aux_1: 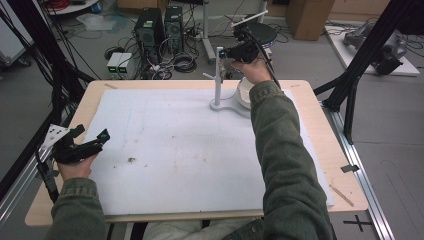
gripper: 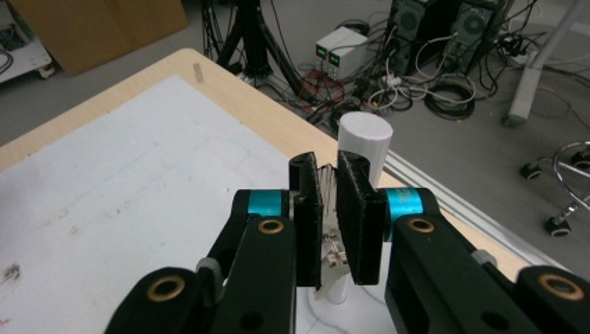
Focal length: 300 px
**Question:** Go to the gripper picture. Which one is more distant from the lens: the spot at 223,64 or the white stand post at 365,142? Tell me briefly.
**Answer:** The more distant is the spot at 223,64.

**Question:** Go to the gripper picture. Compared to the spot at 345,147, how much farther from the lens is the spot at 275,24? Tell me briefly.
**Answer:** 1818 millimetres more distance.

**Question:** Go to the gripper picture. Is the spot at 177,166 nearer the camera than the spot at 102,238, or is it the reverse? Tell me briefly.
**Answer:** That would be the spot at 102,238.

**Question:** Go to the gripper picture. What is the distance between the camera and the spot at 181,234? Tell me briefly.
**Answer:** 368 millimetres.

